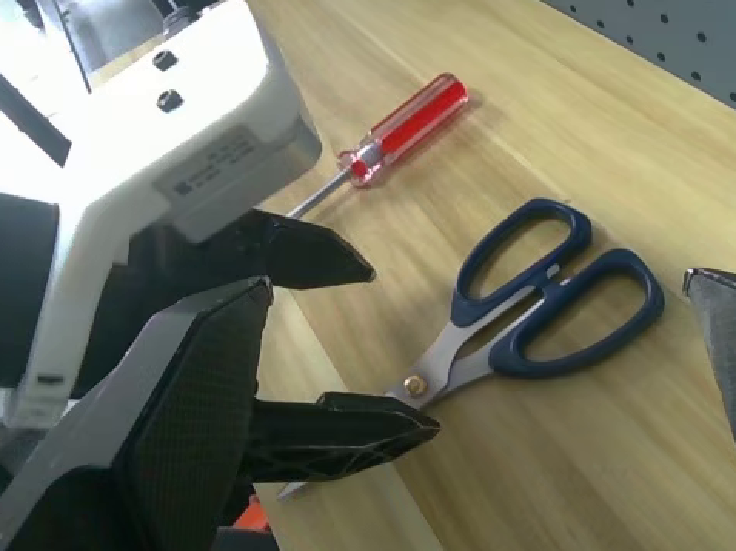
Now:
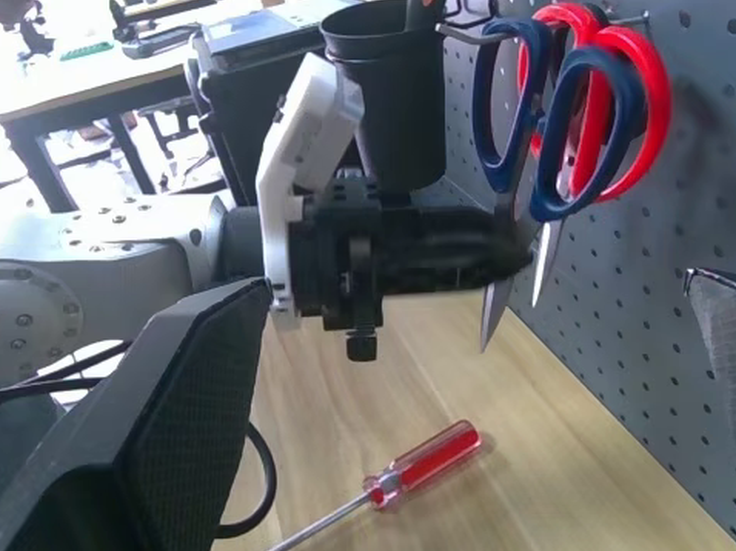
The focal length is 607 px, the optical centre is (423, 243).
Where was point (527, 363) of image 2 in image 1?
[503, 12]
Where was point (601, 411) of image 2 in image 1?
[600, 41]
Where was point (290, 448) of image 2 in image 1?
hidden
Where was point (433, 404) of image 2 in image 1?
[401, 74]
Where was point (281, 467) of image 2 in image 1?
hidden
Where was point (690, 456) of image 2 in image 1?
[723, 47]
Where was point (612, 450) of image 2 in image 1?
[620, 75]
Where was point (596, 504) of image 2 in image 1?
[612, 130]
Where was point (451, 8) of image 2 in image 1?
out of view
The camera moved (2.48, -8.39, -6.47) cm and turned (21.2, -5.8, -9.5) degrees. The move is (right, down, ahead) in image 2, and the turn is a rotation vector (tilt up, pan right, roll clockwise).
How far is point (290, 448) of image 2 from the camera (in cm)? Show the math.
In image 1: hidden, so can't triangulate
Depth ≈ 45.9 cm
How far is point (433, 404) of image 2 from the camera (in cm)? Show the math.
In image 1: (401, 74)
Lens distortion: small
Without the rotation = (401, 74) rotated by (-21.2, 5.8, 9.5) degrees = (472, 306)
Shift in y = 306 - 404 = -98 px
Pixels from centre = 306 - 243 = 63 px
Depth = (focal length * move down - pixels from centre * move ahead) / shift = (607 * (-8.39) - 63 * (-6.47)) / (-98) = (-5092.73 - (-407.61)) / (-98) = -4685.12 / (-98) = 47.8 cm
